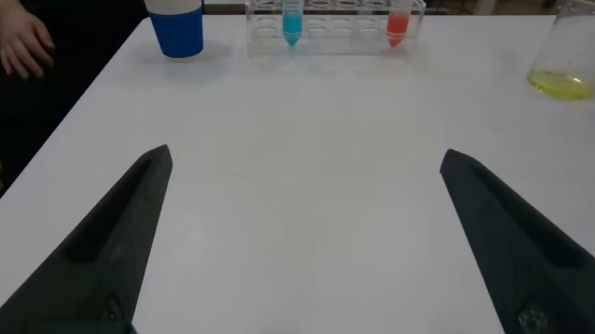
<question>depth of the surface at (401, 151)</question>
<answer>Somewhere near 0.352m.</answer>
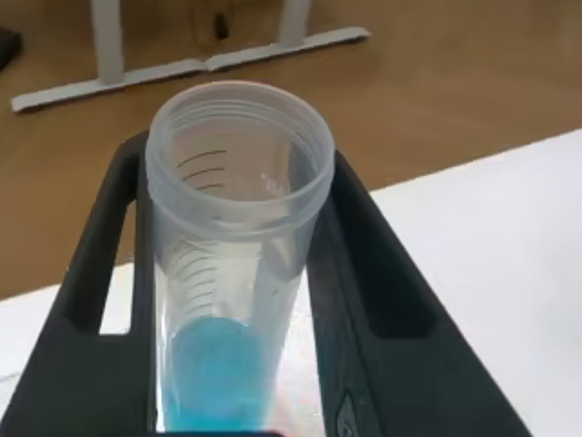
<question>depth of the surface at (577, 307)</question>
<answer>Somewhere near 0.425m.</answer>
